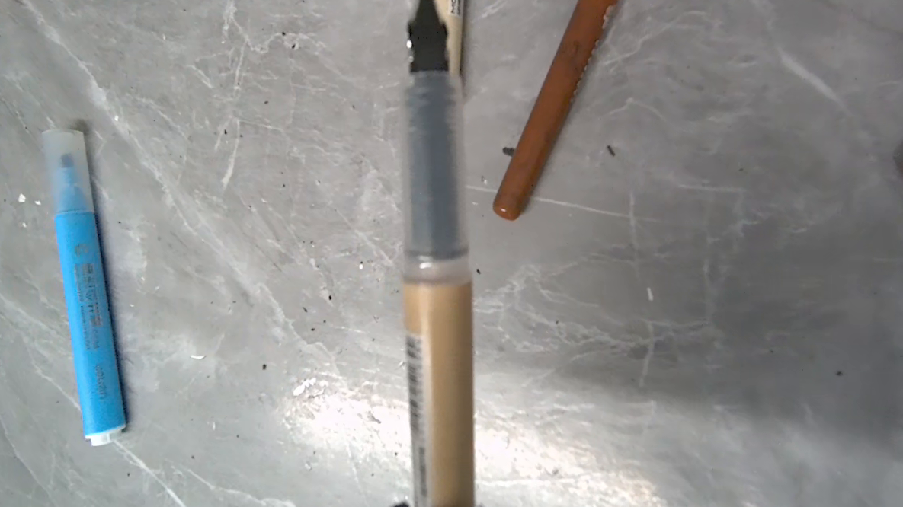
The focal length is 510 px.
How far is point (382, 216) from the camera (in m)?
0.195
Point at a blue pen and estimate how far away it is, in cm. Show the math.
Pixel: (86, 298)
Edges: (62, 130), (107, 442)
Span in the image = sqrt((107 - 62)^2 + (442 - 130)^2) = 315 px
Actual span ≈ 13.2 cm
Distance from the camera = focal length * actual span / span in the image = 510 * 13.2 / 315 = 21.4 cm
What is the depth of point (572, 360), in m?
0.176
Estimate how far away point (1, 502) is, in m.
0.263
